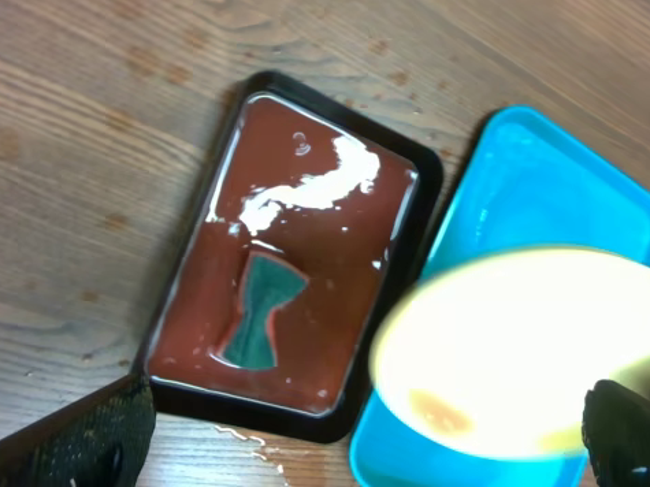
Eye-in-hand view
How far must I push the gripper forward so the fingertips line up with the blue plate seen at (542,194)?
15.1 inches
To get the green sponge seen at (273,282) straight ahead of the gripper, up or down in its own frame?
down
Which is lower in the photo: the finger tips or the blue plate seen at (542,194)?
the finger tips
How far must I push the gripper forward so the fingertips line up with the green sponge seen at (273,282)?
10.1 inches
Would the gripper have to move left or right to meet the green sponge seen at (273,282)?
left
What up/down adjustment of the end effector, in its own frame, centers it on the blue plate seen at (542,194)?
3.7 inches down
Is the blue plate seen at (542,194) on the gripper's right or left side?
right
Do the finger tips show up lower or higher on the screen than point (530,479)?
higher
